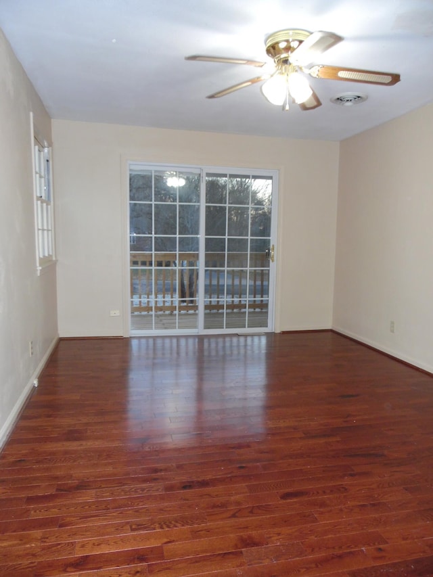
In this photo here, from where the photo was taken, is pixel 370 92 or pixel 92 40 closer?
pixel 92 40

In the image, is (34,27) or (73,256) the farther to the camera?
(73,256)

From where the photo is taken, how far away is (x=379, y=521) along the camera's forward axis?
1796mm

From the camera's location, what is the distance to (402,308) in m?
4.06

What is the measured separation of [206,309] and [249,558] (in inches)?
146

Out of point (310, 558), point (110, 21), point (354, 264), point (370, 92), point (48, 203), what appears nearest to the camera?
point (310, 558)

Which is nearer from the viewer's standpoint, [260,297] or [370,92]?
[370,92]

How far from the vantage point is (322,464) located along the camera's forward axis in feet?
7.32

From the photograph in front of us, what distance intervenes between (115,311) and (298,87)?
3.29m

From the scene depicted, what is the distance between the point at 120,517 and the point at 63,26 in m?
2.74

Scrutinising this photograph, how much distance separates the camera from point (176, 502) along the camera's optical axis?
1888 mm

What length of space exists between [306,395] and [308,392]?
64mm

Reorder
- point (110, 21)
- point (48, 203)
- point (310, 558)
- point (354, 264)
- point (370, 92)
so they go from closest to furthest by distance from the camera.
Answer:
point (310, 558) → point (110, 21) → point (370, 92) → point (48, 203) → point (354, 264)

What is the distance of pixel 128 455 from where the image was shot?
2.28m

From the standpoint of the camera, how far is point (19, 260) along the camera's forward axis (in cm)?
286

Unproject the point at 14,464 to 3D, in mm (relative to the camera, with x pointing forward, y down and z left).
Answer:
(2168, 957, 1098)

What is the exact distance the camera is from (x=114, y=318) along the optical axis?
4.86 metres

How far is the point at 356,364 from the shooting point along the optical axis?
4.02 metres

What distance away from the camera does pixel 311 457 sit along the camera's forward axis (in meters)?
2.30

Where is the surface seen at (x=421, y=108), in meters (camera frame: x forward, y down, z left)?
(3.74, -1.69, -1.93)

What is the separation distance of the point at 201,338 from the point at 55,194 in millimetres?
2385

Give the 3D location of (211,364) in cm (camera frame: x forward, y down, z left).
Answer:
(392, 75, 5)

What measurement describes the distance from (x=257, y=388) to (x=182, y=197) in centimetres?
264
